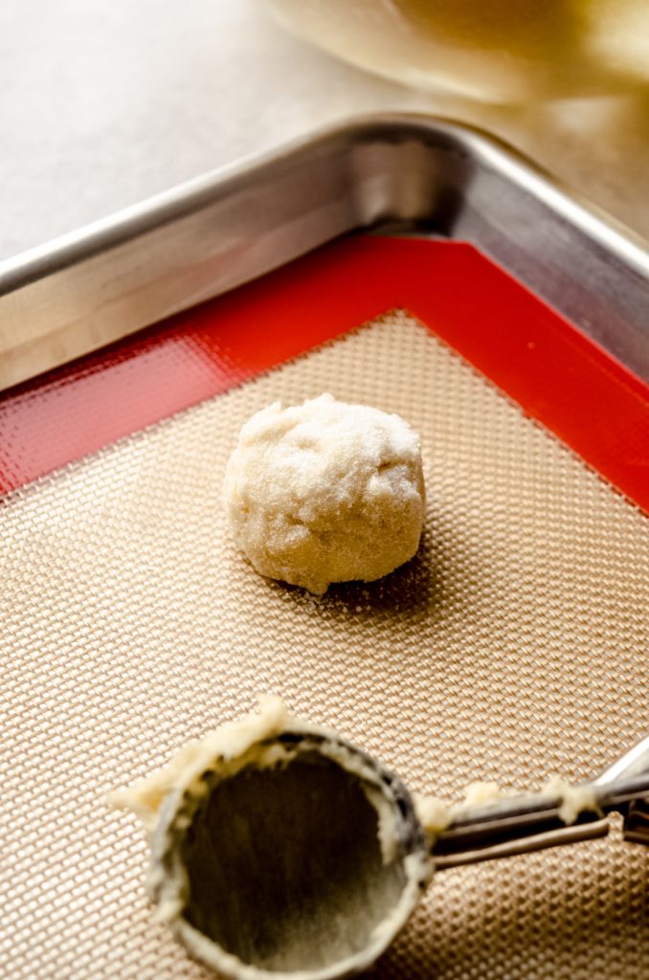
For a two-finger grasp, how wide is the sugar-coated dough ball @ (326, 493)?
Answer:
3.9 cm.
